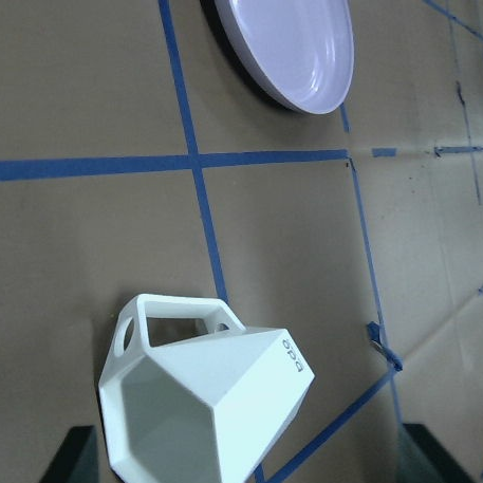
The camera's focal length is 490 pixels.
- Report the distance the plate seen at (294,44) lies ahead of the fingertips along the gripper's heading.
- ~11.9 inches.
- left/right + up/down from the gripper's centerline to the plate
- Right by 2.5 inches, up by 8.5 inches.
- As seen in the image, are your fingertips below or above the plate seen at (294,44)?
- Below.
